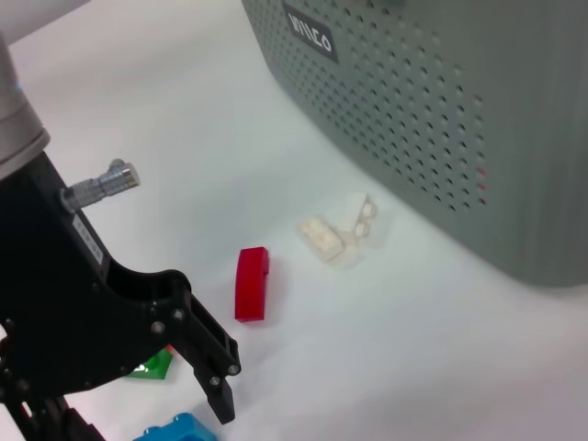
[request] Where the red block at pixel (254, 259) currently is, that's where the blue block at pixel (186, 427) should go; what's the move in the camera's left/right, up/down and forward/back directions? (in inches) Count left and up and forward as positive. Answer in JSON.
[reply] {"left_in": -1.0, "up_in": 2.9, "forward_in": 2.8}
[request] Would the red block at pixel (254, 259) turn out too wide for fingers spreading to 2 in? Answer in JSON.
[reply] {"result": false}
